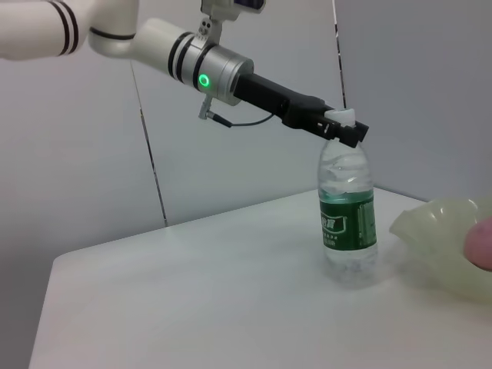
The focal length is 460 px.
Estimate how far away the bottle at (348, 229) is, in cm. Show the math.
Real size ≈ 16.0 cm
Edges: (342, 145), (352, 283)
Size in pixels = √((352 − 342)² + (283 − 145)²) = 138 px
Depth = focal length × real size / size in pixels = 460 × 16.0 / 138 = 53.3 cm
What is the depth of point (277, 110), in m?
0.51
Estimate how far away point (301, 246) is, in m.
0.66
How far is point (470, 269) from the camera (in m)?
0.46
